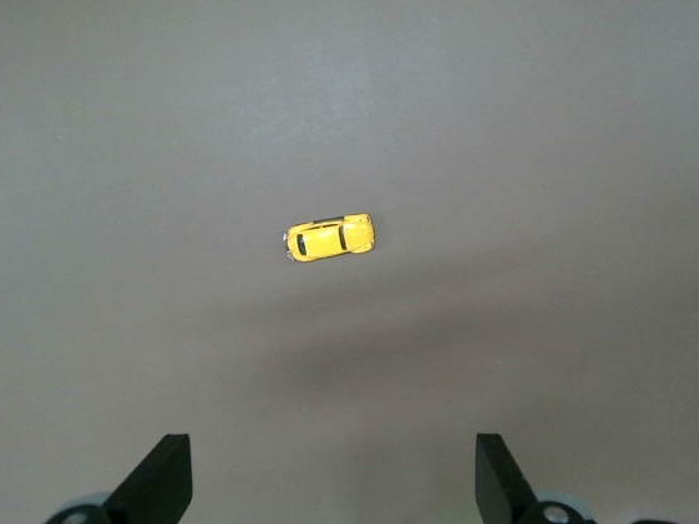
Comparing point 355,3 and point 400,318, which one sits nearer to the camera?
point 355,3

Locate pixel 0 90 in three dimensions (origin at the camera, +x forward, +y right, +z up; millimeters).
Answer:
(577, -411, 203)

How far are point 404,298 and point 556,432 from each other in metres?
0.29

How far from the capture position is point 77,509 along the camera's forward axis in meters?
0.11

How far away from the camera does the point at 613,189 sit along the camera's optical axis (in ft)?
1.93

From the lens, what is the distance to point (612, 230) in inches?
23.58

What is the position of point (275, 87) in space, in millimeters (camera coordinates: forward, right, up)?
(572, -87, 206)

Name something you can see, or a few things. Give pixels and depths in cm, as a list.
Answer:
- car [328,237]: 58.0 cm

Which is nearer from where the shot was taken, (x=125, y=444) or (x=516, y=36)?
(x=516, y=36)

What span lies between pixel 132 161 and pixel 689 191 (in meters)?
0.69

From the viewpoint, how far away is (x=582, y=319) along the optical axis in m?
0.62

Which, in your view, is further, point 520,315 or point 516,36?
point 520,315

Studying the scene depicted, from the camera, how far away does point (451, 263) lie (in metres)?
0.61

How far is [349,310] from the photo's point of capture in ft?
2.05

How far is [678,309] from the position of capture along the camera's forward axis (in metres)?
0.62

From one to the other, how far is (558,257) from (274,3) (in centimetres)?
46.1

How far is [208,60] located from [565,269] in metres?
0.51

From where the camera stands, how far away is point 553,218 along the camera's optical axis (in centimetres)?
59.7
